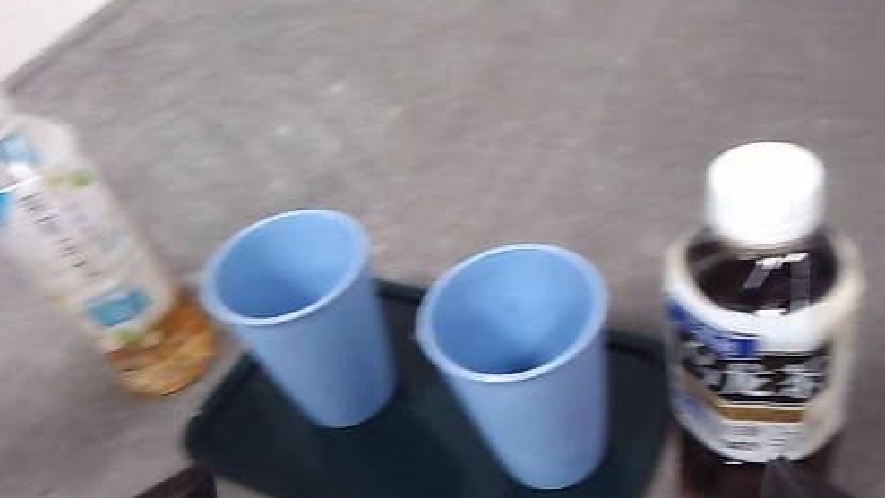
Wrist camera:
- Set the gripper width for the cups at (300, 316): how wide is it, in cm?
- approx. 7.4 centimeters
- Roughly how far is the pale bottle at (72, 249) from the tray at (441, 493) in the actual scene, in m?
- approx. 0.231 meters
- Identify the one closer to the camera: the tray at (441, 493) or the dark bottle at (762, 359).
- the dark bottle
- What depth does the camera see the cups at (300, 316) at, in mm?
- approx. 382 millimeters
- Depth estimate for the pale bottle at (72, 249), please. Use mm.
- approx. 423 millimeters
